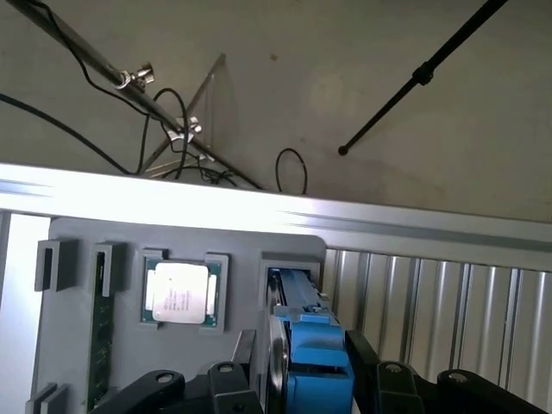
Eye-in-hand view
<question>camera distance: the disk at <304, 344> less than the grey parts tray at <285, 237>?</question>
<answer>Yes</answer>
